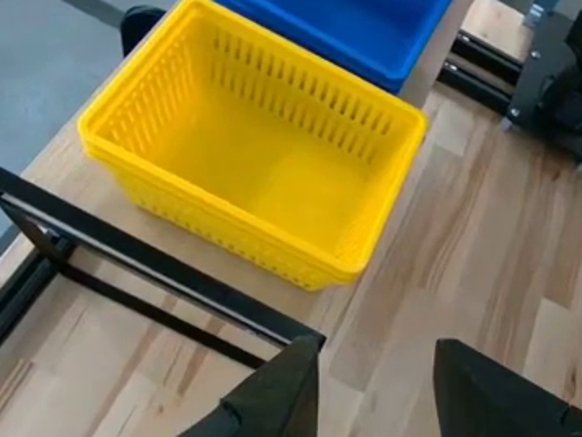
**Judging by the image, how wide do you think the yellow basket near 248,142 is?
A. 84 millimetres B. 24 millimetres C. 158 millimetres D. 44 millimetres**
C.

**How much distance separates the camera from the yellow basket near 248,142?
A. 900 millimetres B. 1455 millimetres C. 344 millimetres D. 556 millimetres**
C.

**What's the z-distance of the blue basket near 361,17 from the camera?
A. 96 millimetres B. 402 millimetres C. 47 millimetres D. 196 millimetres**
B.

